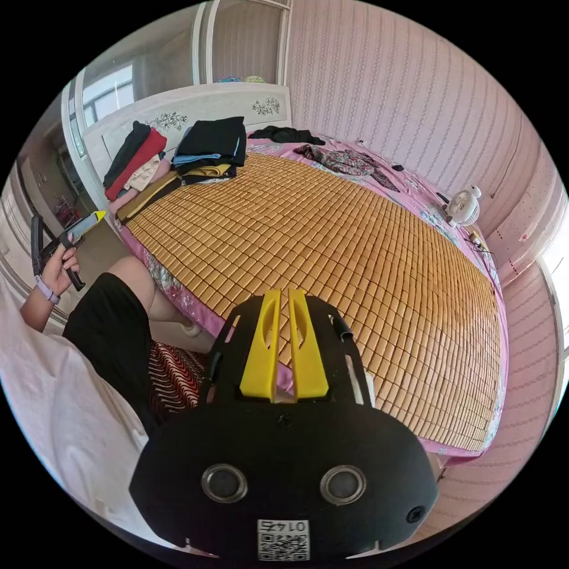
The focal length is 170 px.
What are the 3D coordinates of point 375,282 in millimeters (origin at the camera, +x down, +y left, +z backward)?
(-17, -224, -364)

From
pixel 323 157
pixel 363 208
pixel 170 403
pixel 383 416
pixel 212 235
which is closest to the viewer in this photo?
pixel 383 416

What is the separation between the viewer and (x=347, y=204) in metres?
0.53

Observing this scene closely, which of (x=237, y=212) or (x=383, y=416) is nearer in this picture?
(x=383, y=416)

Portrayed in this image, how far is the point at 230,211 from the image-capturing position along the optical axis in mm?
461

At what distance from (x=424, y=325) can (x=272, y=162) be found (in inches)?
35.39

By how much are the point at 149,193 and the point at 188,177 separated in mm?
174

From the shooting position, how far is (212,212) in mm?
460

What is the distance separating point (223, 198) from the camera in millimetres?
503

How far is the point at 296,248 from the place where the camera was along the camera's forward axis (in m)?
0.40

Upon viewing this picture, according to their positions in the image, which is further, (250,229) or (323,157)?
(323,157)

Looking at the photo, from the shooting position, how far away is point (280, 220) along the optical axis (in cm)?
45.5

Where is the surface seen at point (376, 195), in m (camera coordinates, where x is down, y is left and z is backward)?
(-0.412, -0.414, -0.598)

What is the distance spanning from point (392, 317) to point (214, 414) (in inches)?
15.37

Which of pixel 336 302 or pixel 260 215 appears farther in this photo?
pixel 260 215

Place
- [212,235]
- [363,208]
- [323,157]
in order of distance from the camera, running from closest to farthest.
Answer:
[212,235], [363,208], [323,157]

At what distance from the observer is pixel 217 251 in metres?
0.39

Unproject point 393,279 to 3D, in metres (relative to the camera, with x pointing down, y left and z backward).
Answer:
(-0.026, -0.288, -0.374)

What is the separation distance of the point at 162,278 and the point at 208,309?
18.3 cm

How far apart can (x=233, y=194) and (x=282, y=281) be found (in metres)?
0.40

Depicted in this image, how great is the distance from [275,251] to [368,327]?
0.887 ft

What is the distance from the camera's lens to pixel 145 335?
0.28m

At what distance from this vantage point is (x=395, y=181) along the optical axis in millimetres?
746
